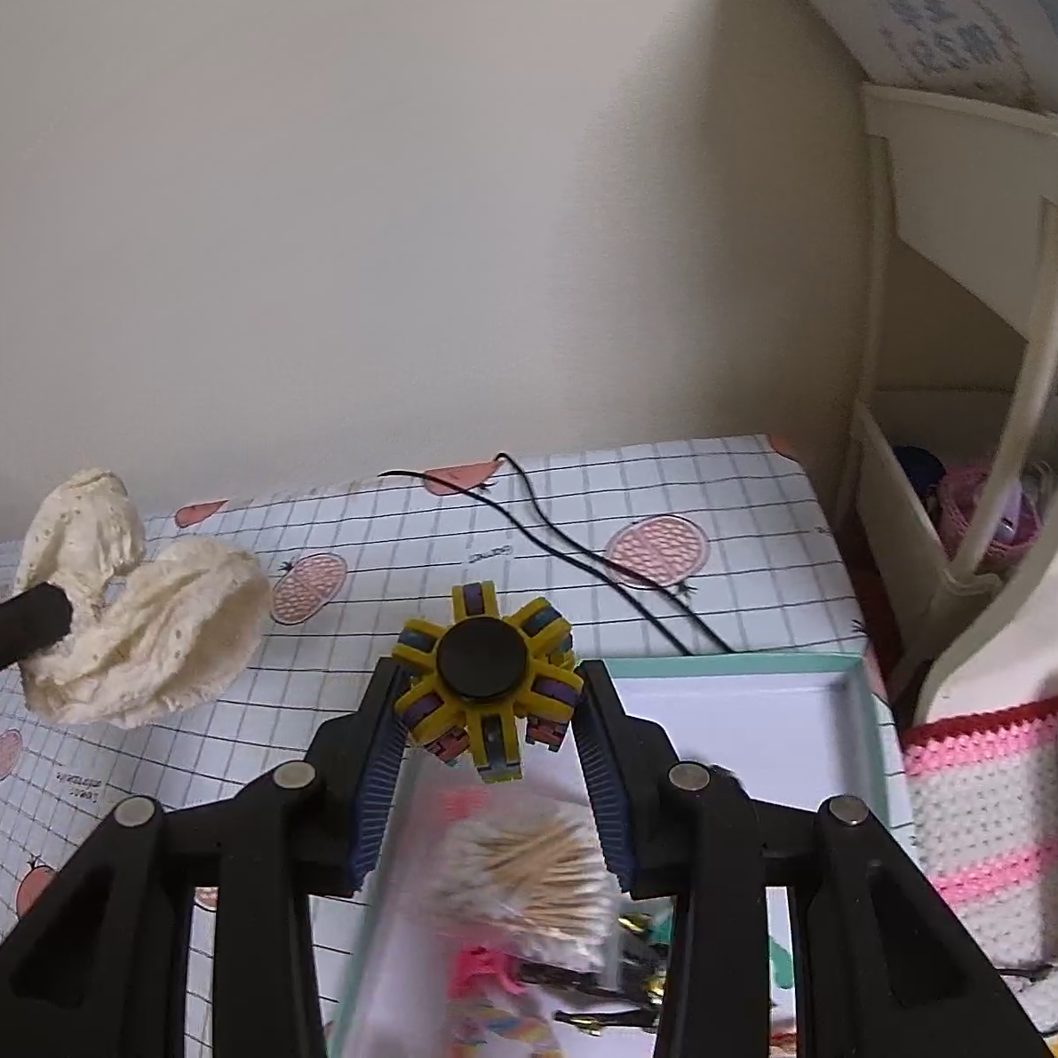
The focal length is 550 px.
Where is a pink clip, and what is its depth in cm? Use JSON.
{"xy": [476, 963], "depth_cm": 20.0}
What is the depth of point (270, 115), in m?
0.300
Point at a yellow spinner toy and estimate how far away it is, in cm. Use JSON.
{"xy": [486, 671], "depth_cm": 10.1}
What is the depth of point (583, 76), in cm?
27.1
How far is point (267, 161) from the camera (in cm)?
32.8
